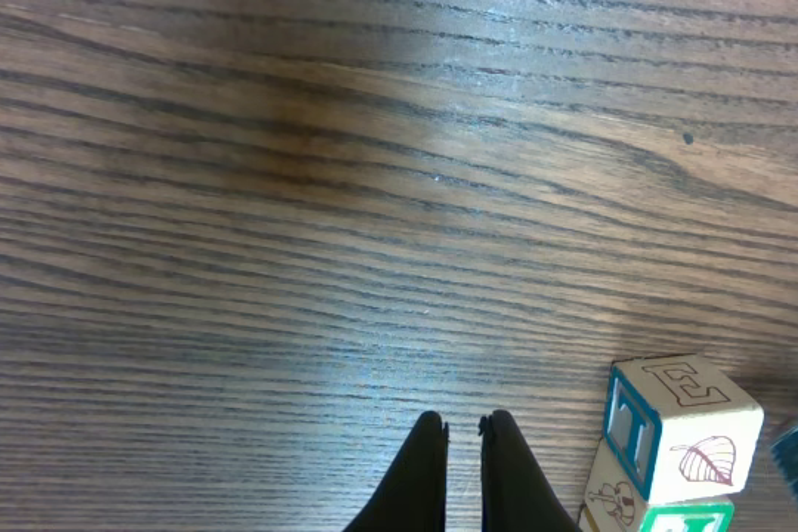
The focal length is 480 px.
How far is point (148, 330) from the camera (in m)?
0.124
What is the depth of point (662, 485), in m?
0.132
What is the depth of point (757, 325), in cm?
15.6
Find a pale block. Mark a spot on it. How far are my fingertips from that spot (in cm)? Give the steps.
Where the fingertips would meet: pixel (453, 437), depth ≈ 9.5 cm
Pale block: pixel (681, 415), depth ≈ 12.6 cm
Ahead = object depth − fingertip depth = 12.6 − 9.5 = 3.1 cm
Right of the fingertips ≈ 6.0 cm
Down from the fingertips ≈ 0.5 cm
Total distance = √(ahead² + right² + down²) = √(3.1² + 6.0² + 0.5²) = 6.8 cm
